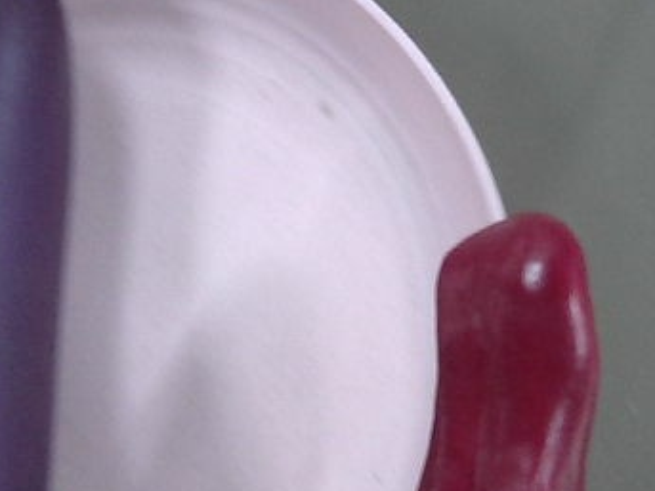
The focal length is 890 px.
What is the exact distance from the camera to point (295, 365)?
22.3 centimetres

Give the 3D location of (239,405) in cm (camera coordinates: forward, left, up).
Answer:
(22.4, 2.2, -4.0)

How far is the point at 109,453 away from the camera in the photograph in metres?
0.226

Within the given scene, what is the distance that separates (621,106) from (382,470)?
112 millimetres

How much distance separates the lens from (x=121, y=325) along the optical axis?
22.6 cm

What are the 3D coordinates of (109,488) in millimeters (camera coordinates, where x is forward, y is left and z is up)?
(226, 54, -60)

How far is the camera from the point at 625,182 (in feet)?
0.737

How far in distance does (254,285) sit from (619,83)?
0.108m

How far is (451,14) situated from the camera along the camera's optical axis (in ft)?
0.758

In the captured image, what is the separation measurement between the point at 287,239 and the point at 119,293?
0.044 metres

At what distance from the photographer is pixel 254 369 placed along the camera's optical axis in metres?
0.224

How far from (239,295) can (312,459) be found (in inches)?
1.77

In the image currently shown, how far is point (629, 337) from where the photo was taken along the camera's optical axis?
0.222 metres

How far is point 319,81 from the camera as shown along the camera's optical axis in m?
0.227

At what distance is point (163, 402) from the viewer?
0.738 feet

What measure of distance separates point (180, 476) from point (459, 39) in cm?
13.2

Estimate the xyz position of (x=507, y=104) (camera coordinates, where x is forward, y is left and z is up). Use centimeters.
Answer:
(22.8, -4.7, 3.7)

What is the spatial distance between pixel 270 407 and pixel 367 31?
97mm
